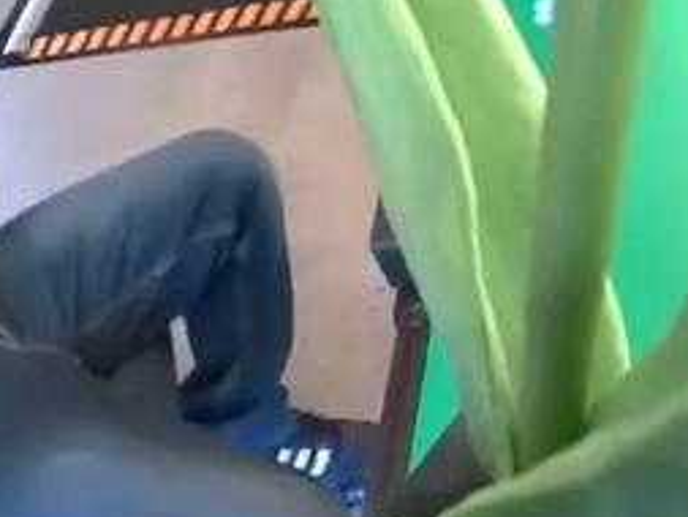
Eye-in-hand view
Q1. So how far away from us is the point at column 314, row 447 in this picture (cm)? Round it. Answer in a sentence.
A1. The point at column 314, row 447 has a depth from the camera of 130cm.

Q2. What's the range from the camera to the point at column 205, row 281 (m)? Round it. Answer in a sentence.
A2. Looking through the camera, the point at column 205, row 281 is about 1.11m away.

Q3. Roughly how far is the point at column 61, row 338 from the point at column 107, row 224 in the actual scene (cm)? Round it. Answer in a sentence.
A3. From the point at column 61, row 338 to the point at column 107, row 224 it is 14cm.

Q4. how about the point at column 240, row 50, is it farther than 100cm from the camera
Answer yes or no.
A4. Yes.

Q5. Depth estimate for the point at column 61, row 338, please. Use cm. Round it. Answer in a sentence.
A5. From the viewpoint of this photo, the point at column 61, row 338 is 99cm away.

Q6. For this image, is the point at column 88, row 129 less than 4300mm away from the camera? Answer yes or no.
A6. Yes.

